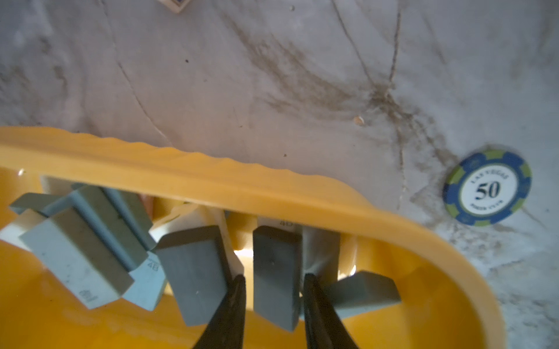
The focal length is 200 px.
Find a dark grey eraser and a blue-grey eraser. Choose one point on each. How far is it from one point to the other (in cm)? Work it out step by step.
Dark grey eraser: at (276, 244), depth ≈ 8.8 cm
Blue-grey eraser: at (63, 241), depth ≈ 8.2 cm
Offset across the image ≈ 8.9 cm
Depth offset = 8.8 − 8.2 = 0.6 cm
Distance = √(offset across the image² + depth offset²) = √(8.9² + 0.6²) = 8.9 cm
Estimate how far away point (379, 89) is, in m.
0.10
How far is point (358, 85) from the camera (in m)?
0.10
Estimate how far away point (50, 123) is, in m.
0.12
